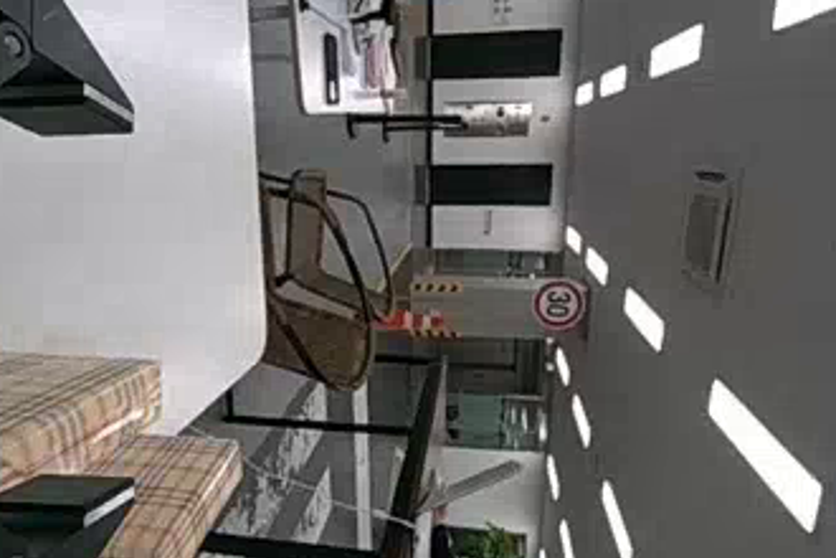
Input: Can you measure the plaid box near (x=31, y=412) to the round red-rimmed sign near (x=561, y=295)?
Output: Somewhere around 194.9 inches.
